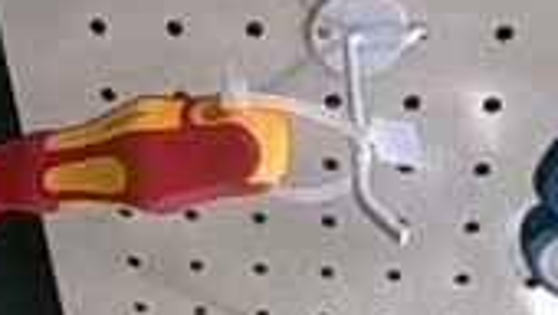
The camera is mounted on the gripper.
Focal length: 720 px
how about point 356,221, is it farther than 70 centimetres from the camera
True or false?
false
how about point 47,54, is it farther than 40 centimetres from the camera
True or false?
false
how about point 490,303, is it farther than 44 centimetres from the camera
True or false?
false
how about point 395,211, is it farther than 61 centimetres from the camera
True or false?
false
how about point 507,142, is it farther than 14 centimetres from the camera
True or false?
true
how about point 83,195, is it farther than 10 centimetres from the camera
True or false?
true
